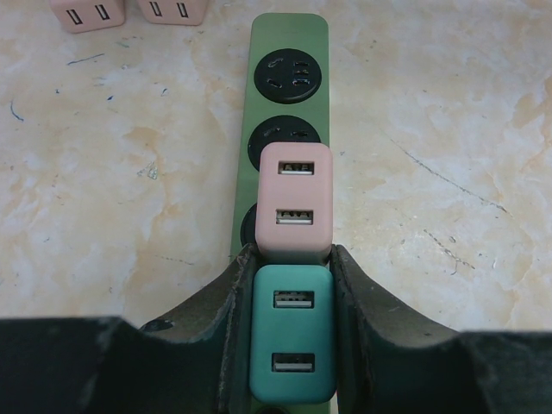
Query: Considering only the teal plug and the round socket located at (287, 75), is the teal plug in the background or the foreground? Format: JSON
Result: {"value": "the foreground"}
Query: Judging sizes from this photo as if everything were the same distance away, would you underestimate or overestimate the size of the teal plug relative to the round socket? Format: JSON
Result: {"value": "overestimate"}
